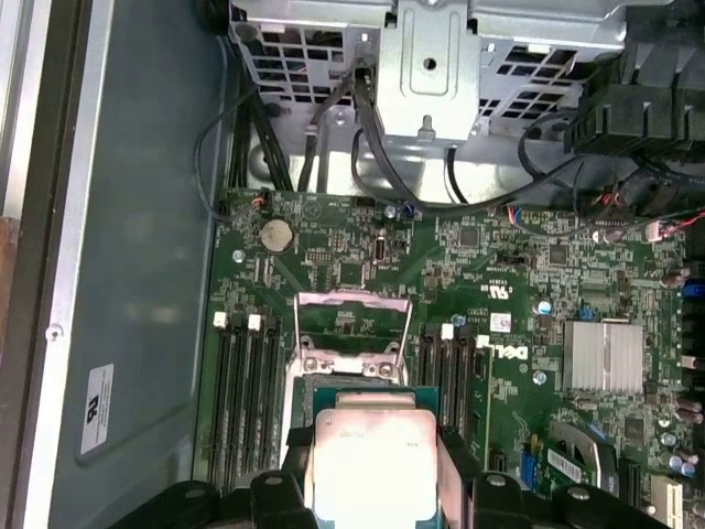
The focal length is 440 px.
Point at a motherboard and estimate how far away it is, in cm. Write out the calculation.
Position in the image: (544, 336)
Opposite edges: (205, 337), (680, 374)
Size in pixels = sqrt((680 - 205)**2 + (374 - 337)**2) = 476 px
Actual size ~ 30.0 cm
Distance = focal length * actual size / size in pixels = 440 * 30.0 / 476 = 27.7 cm
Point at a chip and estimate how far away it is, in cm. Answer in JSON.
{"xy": [556, 252], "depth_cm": 28.0}
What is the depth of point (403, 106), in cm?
20.3
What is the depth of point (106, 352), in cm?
16.4
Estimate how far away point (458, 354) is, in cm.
26.8
